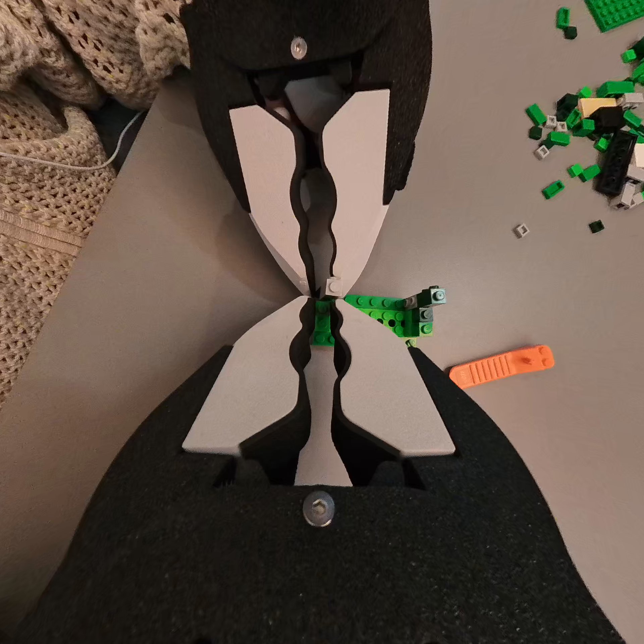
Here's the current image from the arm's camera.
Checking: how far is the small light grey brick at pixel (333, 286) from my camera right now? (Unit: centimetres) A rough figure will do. Roughly 14 centimetres
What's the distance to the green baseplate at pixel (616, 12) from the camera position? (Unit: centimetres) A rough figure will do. Roughly 23 centimetres
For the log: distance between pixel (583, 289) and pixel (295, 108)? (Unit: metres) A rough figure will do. Roughly 0.24 metres
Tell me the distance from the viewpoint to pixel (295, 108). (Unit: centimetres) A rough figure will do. Roughly 13 centimetres
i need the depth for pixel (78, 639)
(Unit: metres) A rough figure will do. Roughly 0.04 metres
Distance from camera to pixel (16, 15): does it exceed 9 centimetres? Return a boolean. True
